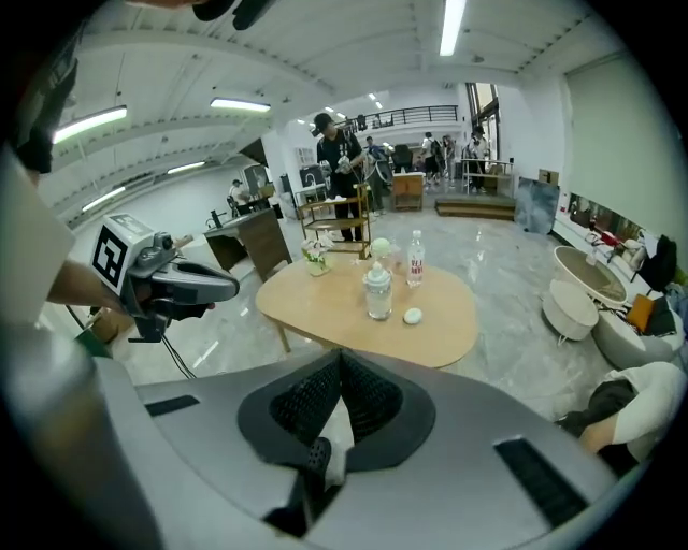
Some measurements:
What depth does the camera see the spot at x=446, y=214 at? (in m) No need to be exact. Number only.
2.5

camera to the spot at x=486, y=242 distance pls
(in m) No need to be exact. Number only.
1.6

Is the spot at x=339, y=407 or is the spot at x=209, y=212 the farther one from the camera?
spot at x=209, y=212

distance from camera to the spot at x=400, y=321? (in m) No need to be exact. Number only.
0.5

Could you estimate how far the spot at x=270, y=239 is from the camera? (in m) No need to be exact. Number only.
1.5

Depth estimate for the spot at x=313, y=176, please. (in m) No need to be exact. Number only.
3.7

